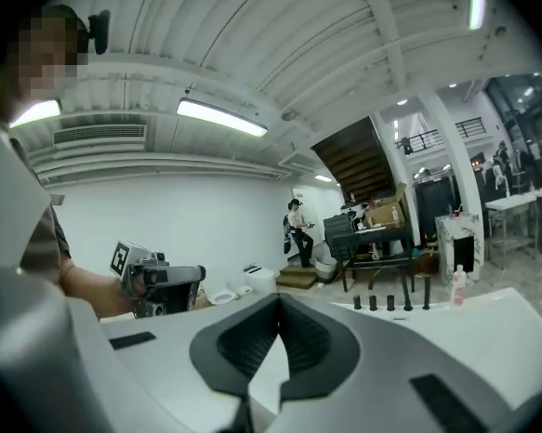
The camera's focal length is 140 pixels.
The spot at <208, 220> appears at a camera distance of 2.39 m.
Going straight from the spot at <185, 190> to the spot at <178, 203> covers 0.29 m.
The camera is separated from the spot at <231, 282> by 2.36 m.
